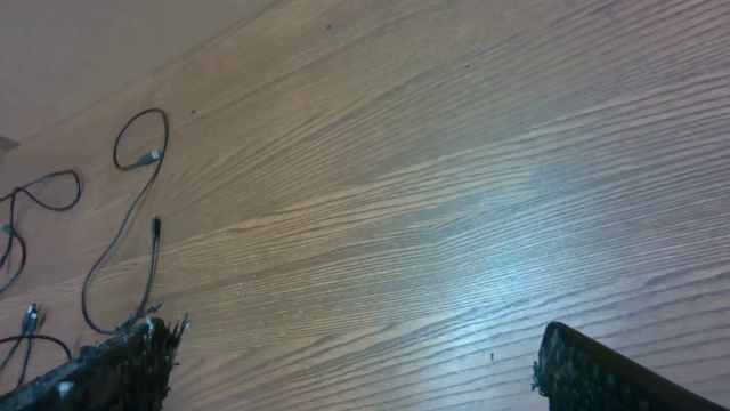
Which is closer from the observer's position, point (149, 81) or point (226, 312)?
point (226, 312)

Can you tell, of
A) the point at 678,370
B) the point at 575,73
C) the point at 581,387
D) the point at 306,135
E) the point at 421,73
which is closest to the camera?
the point at 581,387

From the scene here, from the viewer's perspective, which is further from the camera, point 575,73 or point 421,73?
point 421,73

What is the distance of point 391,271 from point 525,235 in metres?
0.137

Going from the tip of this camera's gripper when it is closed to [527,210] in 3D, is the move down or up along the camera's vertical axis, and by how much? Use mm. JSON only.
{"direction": "up", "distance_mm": 28}

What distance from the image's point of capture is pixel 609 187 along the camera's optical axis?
33.3cm

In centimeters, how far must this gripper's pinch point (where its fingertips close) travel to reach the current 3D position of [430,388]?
29.3

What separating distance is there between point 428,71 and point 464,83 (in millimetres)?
51

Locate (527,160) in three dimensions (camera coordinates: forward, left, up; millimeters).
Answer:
(370, -166, 43)

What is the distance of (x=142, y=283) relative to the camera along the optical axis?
1.800 feet

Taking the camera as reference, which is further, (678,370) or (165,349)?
(678,370)

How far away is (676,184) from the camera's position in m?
0.312

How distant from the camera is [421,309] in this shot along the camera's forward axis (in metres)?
0.369

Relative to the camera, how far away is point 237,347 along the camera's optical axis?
1.463ft

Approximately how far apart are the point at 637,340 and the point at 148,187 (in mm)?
669

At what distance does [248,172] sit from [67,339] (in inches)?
15.89

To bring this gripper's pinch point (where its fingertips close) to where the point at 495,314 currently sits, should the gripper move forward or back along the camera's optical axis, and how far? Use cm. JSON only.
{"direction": "forward", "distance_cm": 24.6}

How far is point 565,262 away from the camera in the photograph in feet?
1.082

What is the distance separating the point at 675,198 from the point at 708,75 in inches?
4.65

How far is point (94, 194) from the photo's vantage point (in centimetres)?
67.1

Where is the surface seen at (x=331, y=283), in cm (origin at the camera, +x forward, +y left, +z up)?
(41.9, 3.4, -9.0)

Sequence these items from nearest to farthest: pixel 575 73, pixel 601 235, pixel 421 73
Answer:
pixel 601 235 → pixel 575 73 → pixel 421 73

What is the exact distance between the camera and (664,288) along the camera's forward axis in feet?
0.969

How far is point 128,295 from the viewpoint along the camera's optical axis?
0.553 meters

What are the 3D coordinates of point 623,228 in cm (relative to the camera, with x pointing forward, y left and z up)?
(31.9, -22.7, -2.2)

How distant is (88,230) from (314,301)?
486 mm

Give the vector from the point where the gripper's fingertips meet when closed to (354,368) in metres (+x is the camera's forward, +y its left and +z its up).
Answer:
(0.285, 0.008, -0.134)
